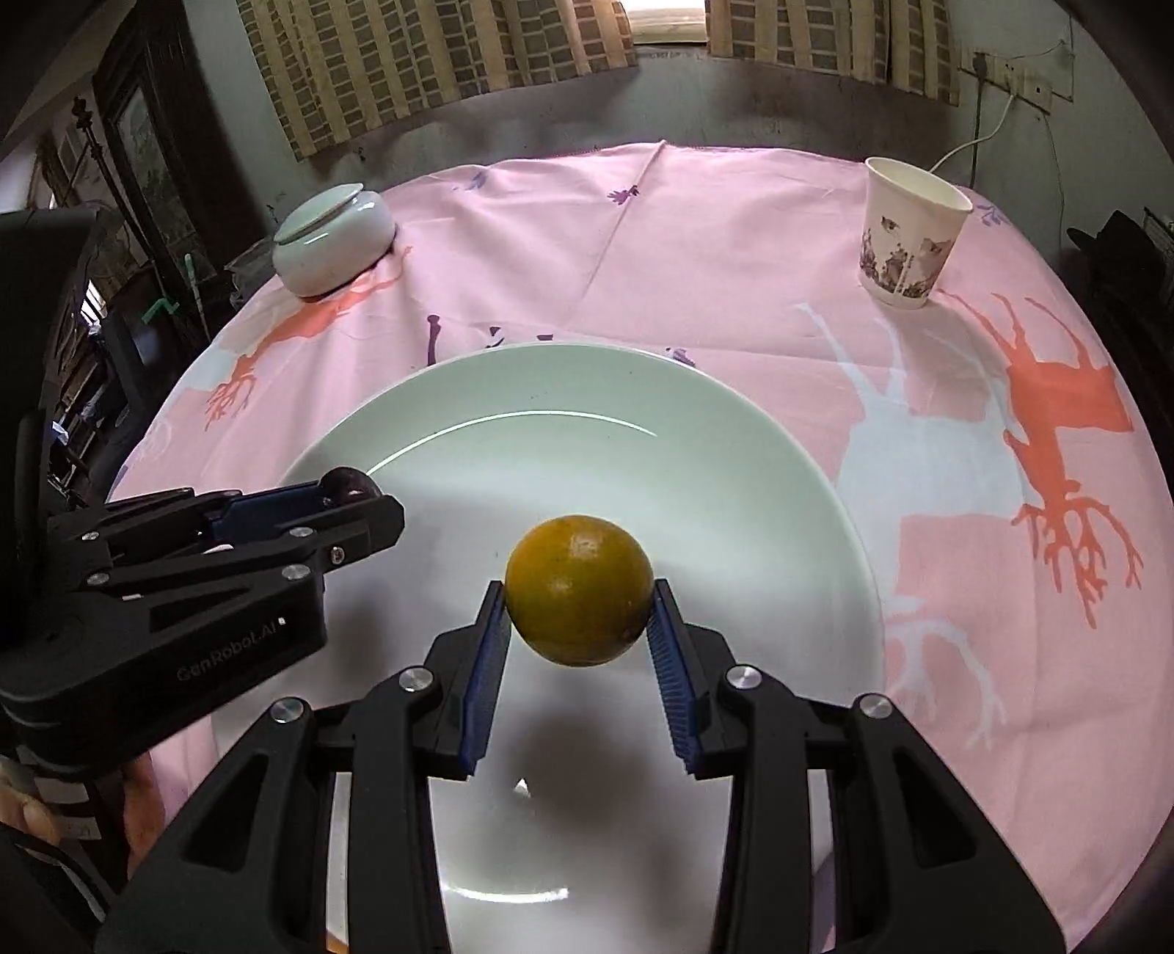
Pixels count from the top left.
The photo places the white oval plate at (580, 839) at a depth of 11.1 centimeters.
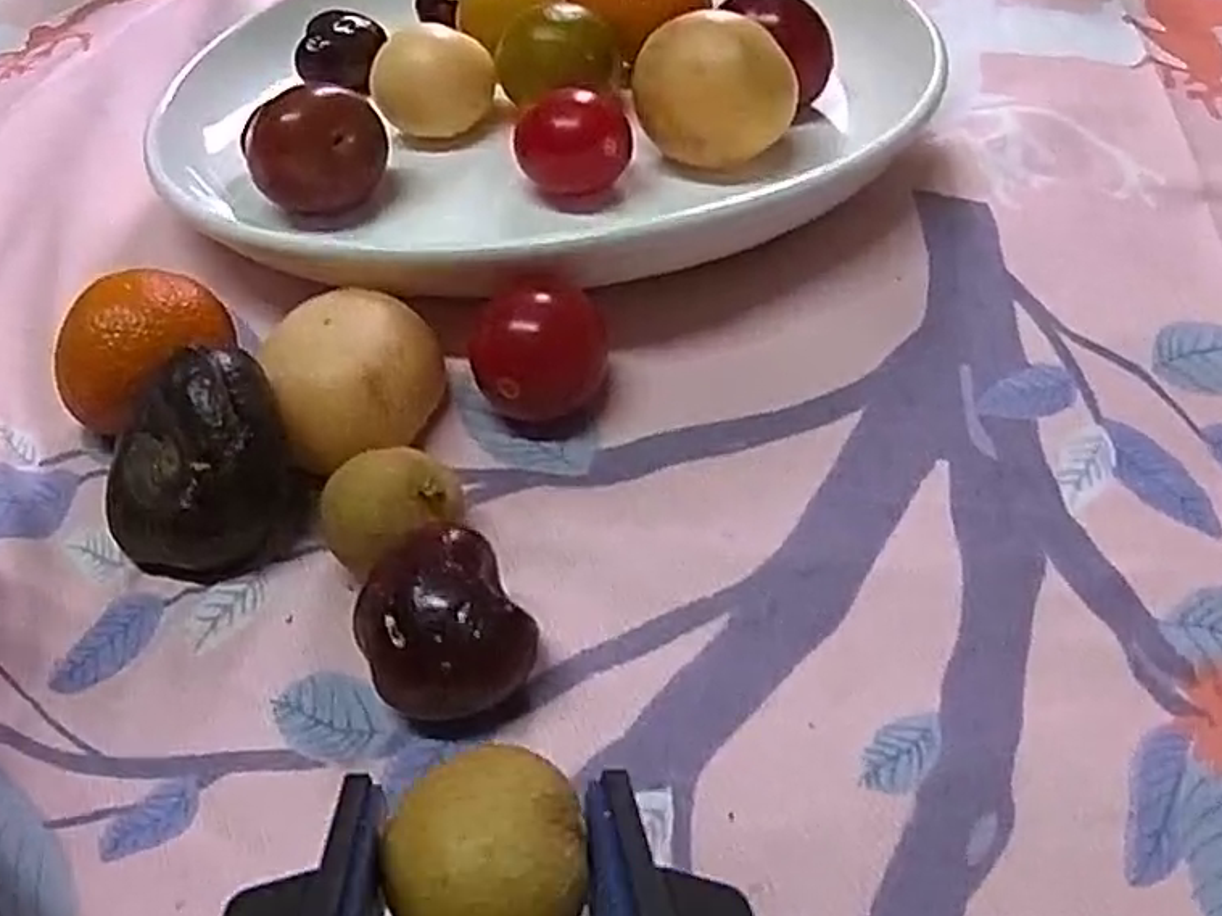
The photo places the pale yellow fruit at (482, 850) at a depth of 10.5 centimeters.
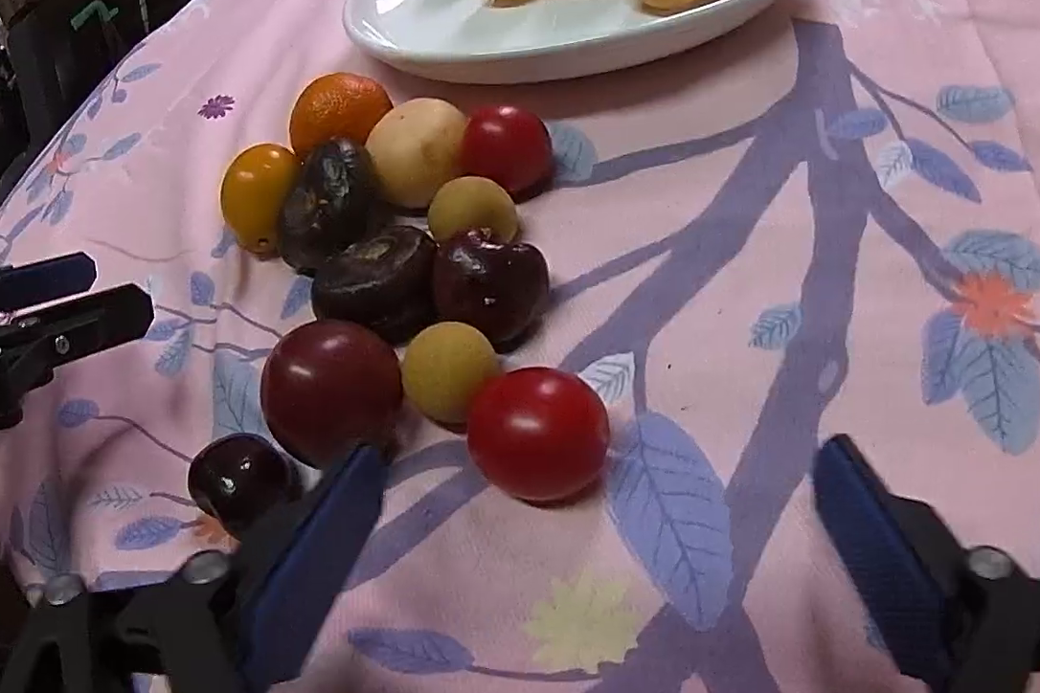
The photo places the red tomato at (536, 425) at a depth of 12.3 centimeters.
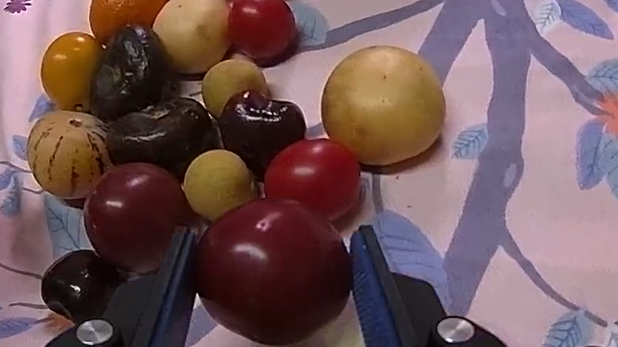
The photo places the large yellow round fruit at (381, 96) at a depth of 16.3 centimeters.
